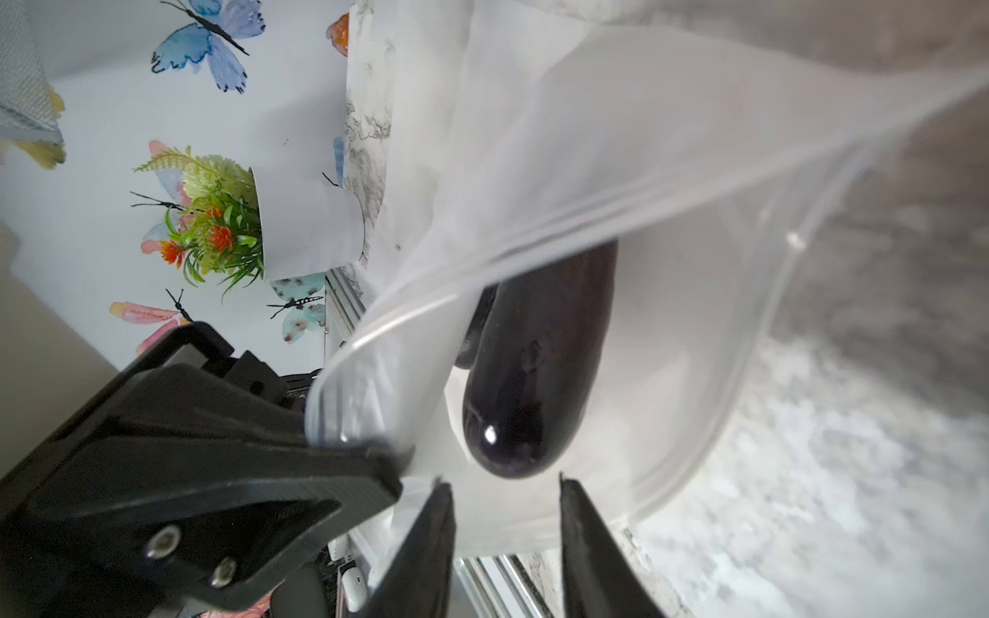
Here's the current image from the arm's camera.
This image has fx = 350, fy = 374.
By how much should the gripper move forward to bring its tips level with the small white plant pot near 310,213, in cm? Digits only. 34.4
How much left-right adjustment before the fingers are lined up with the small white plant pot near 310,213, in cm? left 22.2
